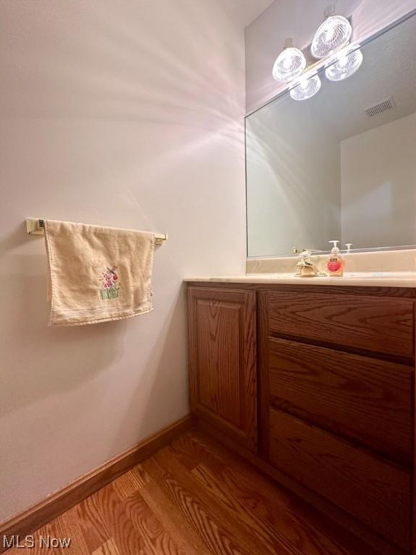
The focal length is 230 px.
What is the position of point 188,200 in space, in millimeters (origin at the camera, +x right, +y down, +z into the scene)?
(-102, -400, 1188)

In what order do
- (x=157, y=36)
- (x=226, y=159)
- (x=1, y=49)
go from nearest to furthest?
(x=1, y=49), (x=157, y=36), (x=226, y=159)

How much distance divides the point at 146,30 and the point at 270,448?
1.80 m

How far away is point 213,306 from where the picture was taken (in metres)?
1.03

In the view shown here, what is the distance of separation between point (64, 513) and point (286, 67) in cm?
228

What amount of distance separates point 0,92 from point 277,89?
1397 millimetres

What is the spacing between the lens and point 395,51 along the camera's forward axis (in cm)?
102

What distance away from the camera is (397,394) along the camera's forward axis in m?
0.55

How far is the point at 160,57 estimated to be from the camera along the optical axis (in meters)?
1.06

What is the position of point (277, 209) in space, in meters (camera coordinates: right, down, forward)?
(0.46, -0.45, 1.51)

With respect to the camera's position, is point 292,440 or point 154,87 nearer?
point 292,440

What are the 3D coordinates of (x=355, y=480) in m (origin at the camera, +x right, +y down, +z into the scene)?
(0.41, 0.56, 0.63)

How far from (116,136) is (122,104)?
5.5 inches

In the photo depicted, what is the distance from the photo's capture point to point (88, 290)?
0.79 metres

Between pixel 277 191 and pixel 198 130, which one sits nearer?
pixel 198 130

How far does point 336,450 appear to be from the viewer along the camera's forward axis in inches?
26.1

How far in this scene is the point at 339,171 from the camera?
4.11 feet

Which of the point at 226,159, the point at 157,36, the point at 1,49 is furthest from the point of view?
the point at 226,159

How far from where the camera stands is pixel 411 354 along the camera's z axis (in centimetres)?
54

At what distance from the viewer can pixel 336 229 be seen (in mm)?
1251

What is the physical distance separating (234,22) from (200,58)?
49cm

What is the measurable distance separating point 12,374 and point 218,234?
42.6 inches

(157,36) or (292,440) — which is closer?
(292,440)
